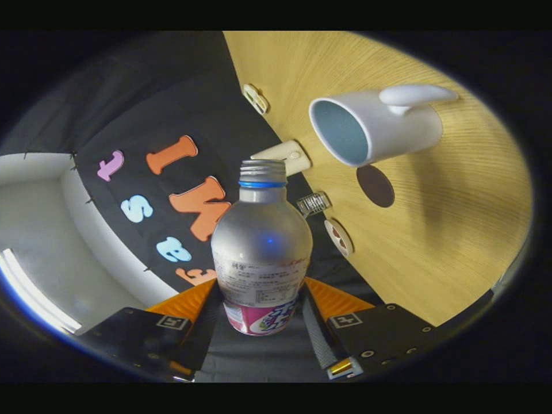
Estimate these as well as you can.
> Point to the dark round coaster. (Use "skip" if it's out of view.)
(376, 186)
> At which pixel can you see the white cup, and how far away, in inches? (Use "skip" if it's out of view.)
(376, 126), 3.6 inches
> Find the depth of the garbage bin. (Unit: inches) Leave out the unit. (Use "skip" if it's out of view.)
skip
